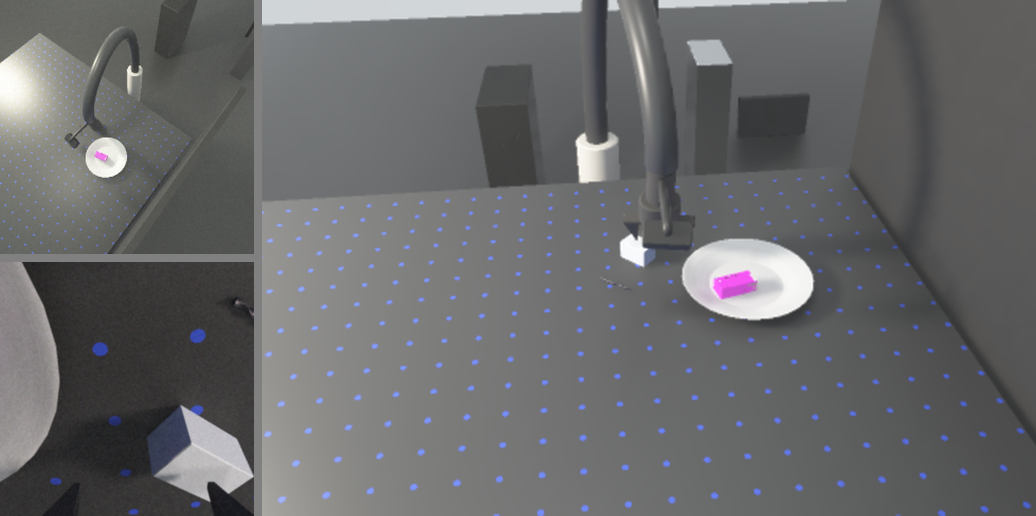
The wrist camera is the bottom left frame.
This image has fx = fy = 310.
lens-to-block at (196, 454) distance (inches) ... 6.4
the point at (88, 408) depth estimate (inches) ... 7.1
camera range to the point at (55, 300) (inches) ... 5.6
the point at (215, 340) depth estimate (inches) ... 6.2
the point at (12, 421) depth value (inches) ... 6.5
